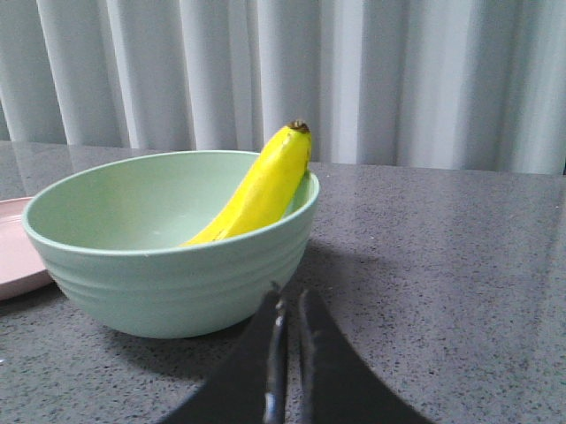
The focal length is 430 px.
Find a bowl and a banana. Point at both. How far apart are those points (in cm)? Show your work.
Bowl: at (107, 229), depth ≈ 36.5 cm
Banana: at (258, 203), depth ≈ 32.5 cm
Difference in the image plane ≈ 13.1 cm
Depth difference = 36.5 − 32.5 = 4.0 cm
Distance = √(difference in the image plane² + depth difference²) = √(13.1² + 4.0²) = 13.7 cm
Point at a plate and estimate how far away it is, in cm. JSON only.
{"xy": [20, 260], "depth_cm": 41.0}
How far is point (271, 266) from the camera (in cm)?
25.7
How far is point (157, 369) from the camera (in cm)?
27.7
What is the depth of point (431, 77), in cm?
62.0
